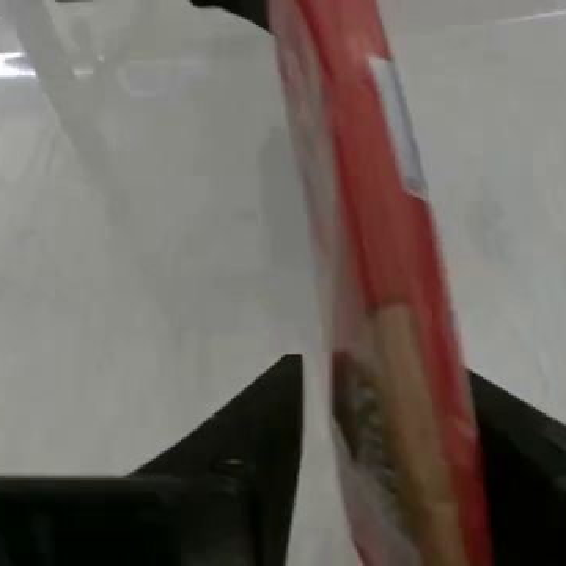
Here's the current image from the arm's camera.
[request] How far is it from the fingertips to the popcorn bag near (403,414)?
[reply] 4.6cm in a straight line.
